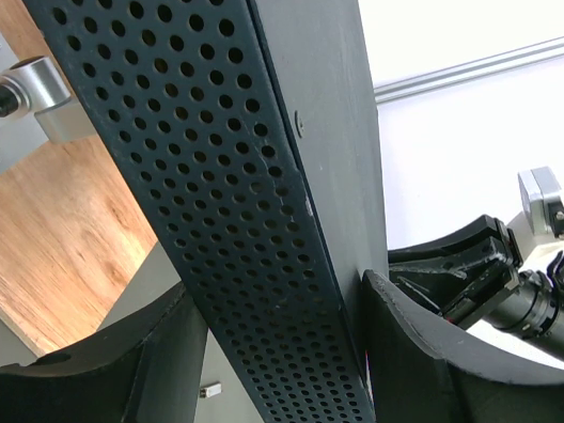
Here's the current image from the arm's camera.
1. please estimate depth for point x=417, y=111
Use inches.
36.5 in
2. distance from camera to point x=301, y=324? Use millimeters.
119 mm
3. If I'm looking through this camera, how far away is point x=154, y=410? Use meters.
0.085 m
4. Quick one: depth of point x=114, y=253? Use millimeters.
454 mm
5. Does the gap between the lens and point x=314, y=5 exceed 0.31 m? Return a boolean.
False
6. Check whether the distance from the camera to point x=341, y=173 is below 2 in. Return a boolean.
False
